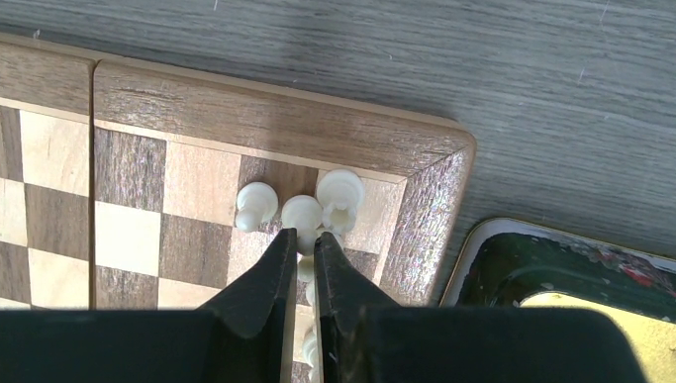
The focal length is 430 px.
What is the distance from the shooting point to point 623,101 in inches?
6.82

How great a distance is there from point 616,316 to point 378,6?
0.447ft

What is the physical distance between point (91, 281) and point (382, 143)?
0.458 ft

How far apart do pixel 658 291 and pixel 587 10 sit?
105 millimetres

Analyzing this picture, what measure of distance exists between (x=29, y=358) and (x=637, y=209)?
0.218m

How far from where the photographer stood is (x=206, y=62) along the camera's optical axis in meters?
0.173

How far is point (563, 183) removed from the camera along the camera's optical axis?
18.6 cm

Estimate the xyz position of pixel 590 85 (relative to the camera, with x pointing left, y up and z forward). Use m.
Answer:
(-0.098, 0.041, 0.171)

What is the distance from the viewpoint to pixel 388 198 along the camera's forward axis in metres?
0.165

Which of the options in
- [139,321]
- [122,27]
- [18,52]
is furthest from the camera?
[122,27]

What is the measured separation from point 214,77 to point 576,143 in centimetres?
14.7

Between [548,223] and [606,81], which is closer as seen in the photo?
[606,81]

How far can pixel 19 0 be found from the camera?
0.548ft

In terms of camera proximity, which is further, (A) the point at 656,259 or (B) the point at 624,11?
(A) the point at 656,259

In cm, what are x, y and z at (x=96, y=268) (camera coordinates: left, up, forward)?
(10.5, -3.4, 18.0)

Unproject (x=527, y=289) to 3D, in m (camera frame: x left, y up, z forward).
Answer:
(-0.062, -0.032, 0.145)

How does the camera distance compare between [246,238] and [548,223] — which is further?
[548,223]

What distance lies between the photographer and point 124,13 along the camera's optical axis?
0.168 metres

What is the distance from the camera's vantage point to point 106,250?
0.579 ft

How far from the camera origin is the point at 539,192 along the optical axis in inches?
7.39

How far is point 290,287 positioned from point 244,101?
80 millimetres

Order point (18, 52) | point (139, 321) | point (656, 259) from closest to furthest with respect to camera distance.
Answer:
point (139, 321) < point (18, 52) < point (656, 259)

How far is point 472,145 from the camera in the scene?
15.7 centimetres
